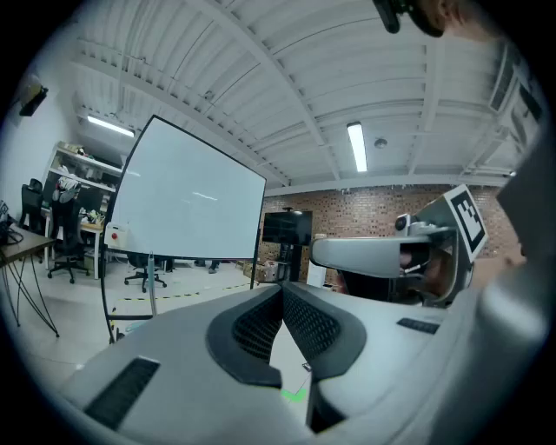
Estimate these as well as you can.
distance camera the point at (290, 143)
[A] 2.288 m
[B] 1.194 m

A

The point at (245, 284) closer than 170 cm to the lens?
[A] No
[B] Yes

A

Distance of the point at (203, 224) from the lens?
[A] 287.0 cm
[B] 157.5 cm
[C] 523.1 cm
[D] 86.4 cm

D

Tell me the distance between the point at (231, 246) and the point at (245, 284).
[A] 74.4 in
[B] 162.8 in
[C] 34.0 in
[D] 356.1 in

A

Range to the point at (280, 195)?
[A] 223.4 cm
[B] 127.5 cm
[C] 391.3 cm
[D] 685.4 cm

C

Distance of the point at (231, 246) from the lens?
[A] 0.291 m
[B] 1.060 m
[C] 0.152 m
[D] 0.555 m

B

